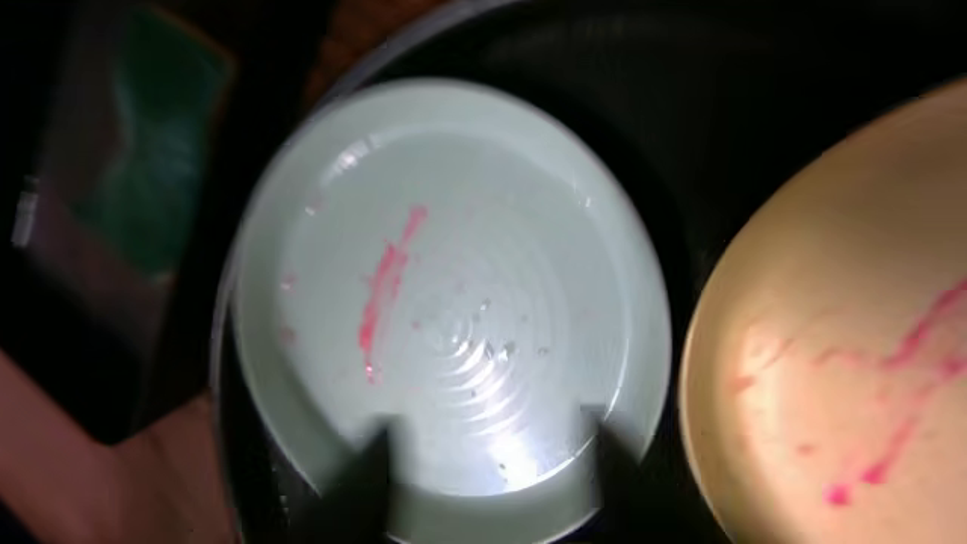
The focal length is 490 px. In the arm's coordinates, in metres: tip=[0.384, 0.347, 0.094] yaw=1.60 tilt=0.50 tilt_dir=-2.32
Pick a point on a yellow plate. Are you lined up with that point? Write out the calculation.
Yellow plate: pixel (846, 333)
Spot straight below the gripper: (572, 342)
Error right in the picture ≈ 0.083 m
Error up in the picture ≈ 0.014 m
Picture right, in the arm's axes = (cos(yaw), sin(yaw)) = (cos(1.60), sin(1.60)) = (-0.029, 1.000)
Picture up, in the arm's axes = (-sin(yaw), cos(yaw)) = (-1.000, -0.029)
Move = error right × picture right + error up × picture up = 0.083 × (-0.029, 1.000) + 0.014 × (-1.000, -0.029) = (-0.016, 0.083) m
Goal = tip + move = (0.384, 0.347) + (-0.016, 0.083) = (0.368, 0.430) m
Length of the move = √((-0.016)² + 0.083²) = 0.085 m
Lined up (within 0.02 m)? 0.085 ≥ 0.02, so no
